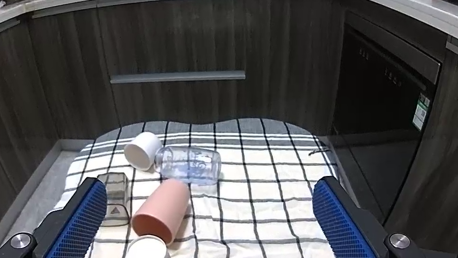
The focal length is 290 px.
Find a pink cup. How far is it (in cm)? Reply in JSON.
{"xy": [158, 217], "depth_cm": 40.7}
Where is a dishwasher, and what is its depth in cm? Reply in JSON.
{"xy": [388, 80], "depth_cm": 73.3}
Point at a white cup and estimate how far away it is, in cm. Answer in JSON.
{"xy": [140, 152], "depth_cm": 58.9}
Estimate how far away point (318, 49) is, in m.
1.130
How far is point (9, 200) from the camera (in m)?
0.974
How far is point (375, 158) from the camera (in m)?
0.823
